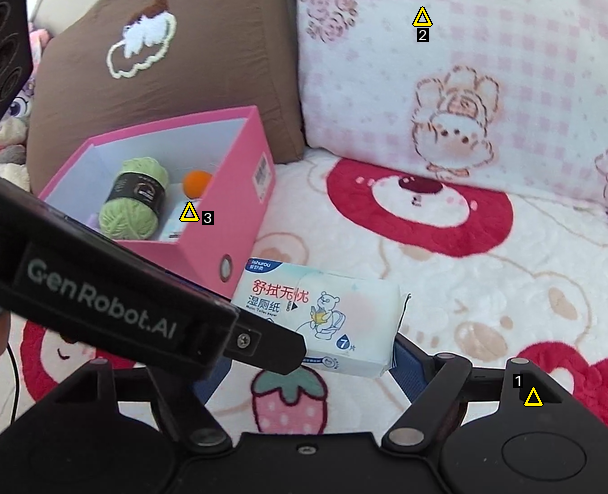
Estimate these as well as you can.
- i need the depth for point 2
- I'd estimate 10.8 inches.
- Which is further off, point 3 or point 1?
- Point 3, by depth.
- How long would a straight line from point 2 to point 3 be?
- Straight line: 13.7 inches.
